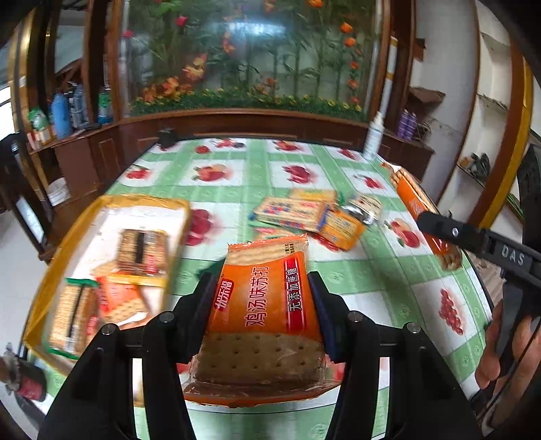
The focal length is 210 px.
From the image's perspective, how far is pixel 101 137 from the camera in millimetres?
1026

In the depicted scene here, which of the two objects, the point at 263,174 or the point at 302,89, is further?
the point at 302,89

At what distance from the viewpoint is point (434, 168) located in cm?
121.6

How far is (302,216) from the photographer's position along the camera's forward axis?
11.96 inches

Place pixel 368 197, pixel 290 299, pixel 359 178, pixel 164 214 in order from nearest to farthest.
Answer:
1. pixel 290 299
2. pixel 164 214
3. pixel 368 197
4. pixel 359 178

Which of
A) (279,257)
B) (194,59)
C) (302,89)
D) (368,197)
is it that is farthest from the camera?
(302,89)

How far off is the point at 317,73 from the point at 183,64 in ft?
2.83

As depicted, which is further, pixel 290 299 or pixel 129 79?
pixel 129 79

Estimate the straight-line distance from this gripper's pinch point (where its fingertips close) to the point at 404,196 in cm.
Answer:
15.5

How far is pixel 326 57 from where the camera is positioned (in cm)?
101.0

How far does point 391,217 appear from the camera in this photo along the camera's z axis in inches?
15.17

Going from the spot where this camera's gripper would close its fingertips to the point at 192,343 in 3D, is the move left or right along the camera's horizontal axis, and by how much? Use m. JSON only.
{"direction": "left", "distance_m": 0.027}

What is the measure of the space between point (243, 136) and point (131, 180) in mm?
396

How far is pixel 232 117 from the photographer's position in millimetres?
1176

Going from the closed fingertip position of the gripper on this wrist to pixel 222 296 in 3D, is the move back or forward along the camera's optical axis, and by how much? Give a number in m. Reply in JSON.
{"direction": "back", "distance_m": 0.023}

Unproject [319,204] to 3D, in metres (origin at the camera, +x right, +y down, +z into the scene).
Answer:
(0.094, -0.028, 0.322)

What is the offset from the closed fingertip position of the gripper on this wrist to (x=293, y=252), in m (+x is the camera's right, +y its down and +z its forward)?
(0.022, -0.015, 0.008)

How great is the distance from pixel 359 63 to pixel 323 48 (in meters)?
0.28

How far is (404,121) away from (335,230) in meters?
1.45

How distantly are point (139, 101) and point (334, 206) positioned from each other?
1435 millimetres

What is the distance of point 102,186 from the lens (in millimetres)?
895

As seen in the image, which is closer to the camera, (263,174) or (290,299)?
(290,299)

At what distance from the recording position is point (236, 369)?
7.3 cm

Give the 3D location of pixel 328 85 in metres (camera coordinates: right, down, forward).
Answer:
(0.463, -0.934, 1.146)

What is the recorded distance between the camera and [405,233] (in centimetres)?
34.7

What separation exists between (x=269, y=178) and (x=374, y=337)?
0.42 m

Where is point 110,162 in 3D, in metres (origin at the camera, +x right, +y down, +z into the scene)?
(-1.073, -0.422, 1.164)
